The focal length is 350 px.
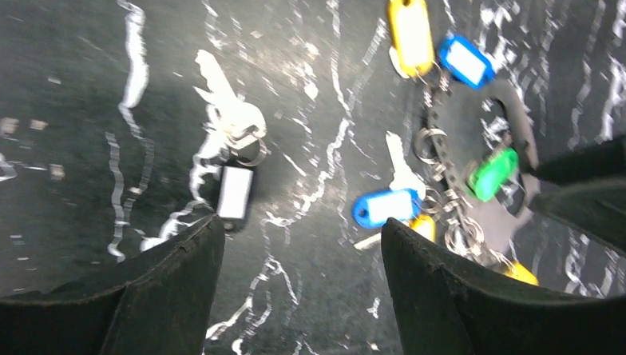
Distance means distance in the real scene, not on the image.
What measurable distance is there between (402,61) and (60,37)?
18.1cm

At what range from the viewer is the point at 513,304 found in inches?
2.20

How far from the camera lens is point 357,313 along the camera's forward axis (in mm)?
251

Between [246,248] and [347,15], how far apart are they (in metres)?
0.150

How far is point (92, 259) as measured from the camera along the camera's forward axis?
0.604 ft

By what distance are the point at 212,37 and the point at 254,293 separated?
154mm

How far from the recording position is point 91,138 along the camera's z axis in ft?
0.561

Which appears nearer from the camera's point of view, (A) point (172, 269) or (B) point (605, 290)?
(A) point (172, 269)

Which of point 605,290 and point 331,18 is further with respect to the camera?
point 605,290

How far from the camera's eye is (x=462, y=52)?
0.222 meters

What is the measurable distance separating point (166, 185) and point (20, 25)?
0.315ft

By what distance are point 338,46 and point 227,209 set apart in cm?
11.4

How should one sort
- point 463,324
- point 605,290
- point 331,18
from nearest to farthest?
1. point 463,324
2. point 331,18
3. point 605,290

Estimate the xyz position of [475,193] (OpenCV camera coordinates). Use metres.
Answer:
(0.119, 0.012, 0.253)

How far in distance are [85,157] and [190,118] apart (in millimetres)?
56

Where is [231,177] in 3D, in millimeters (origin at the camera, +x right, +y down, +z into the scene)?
(-46, 0, 195)

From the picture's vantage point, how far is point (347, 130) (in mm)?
215

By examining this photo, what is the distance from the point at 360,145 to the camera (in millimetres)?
220

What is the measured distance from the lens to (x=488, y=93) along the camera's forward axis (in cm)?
24.2

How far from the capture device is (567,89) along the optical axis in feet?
0.871

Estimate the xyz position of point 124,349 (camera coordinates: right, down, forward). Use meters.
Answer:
(-0.038, 0.034, 0.067)

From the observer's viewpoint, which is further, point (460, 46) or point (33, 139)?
point (460, 46)

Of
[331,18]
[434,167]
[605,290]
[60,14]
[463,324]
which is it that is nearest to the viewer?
[463,324]
